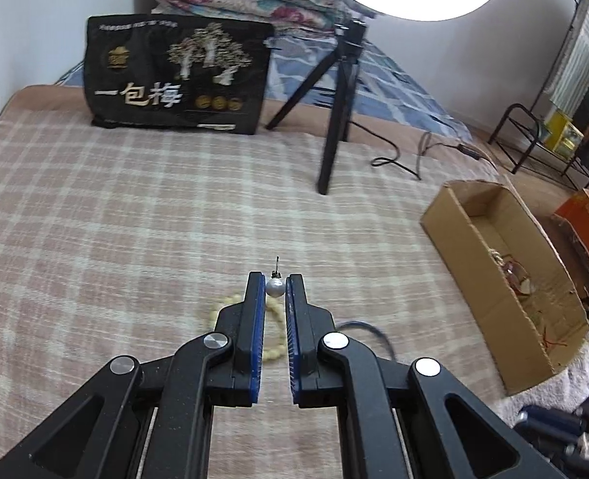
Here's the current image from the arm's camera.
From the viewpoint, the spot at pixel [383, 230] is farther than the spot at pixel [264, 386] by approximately 0.131 m.
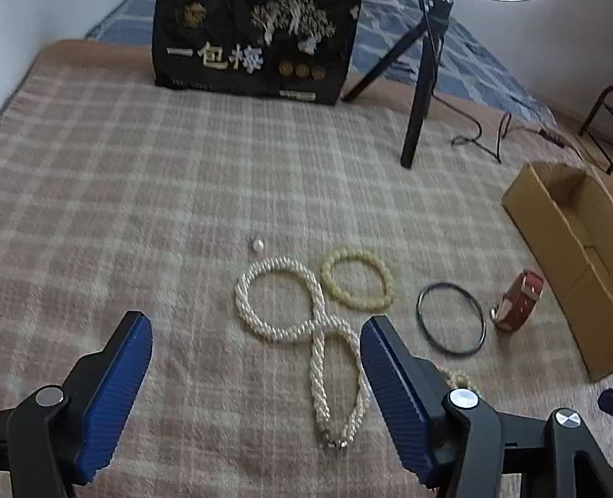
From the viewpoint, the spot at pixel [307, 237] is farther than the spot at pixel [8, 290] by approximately 0.112 m.
